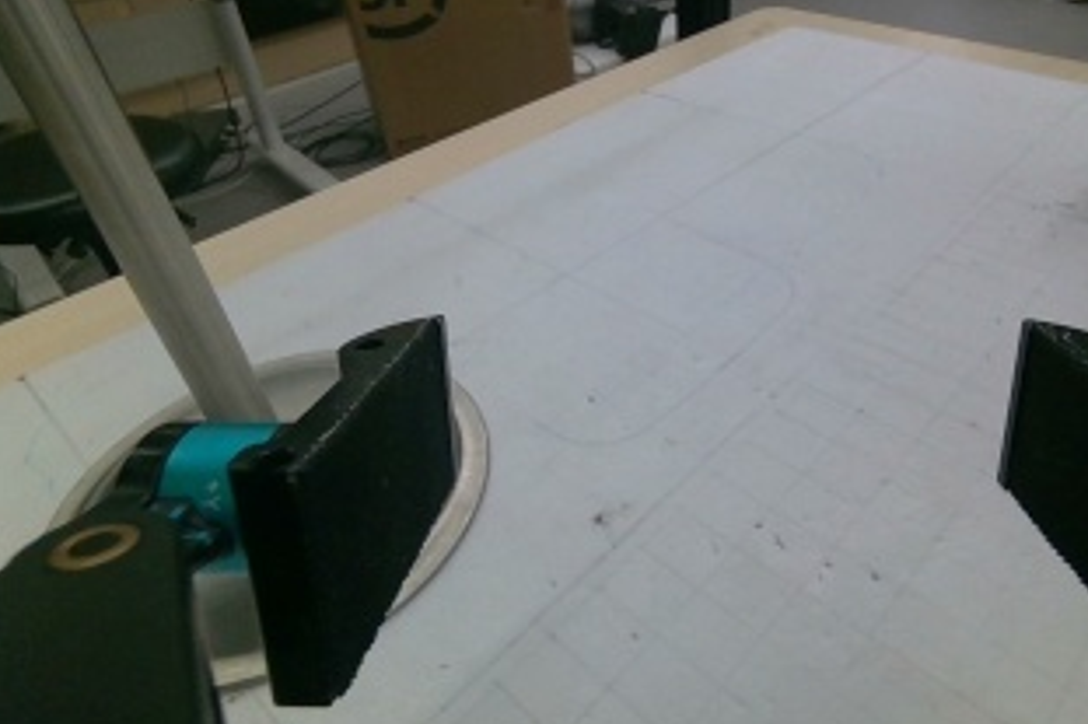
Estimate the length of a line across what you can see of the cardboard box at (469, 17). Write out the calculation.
Actual span: about 50.7 cm
Edge pixels: (354, 31), (563, 6)
Apparent span = sqrt((563 - 354)^2 + (31 - 6)^2) = 210 px
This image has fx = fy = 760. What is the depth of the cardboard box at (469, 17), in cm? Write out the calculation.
Depth = focal length * actual span / apparent span = 760 * 50.7 / 210 = 183.5 cm
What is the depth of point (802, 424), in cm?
28.5
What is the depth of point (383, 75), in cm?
184.1
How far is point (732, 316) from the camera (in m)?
0.34
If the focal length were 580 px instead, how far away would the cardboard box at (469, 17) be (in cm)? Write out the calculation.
Depth = focal length * actual span / apparent span = 580 * 50.7 / 210 = 140.0 cm
